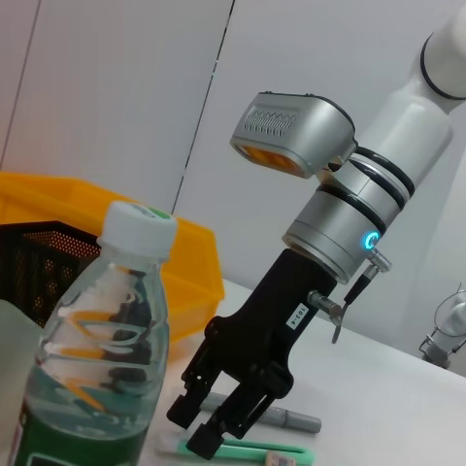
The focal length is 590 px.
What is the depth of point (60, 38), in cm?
60.8
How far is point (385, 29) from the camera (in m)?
0.844
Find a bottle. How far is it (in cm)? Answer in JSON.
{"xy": [95, 381], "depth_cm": 24.8}
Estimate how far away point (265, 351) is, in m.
0.399
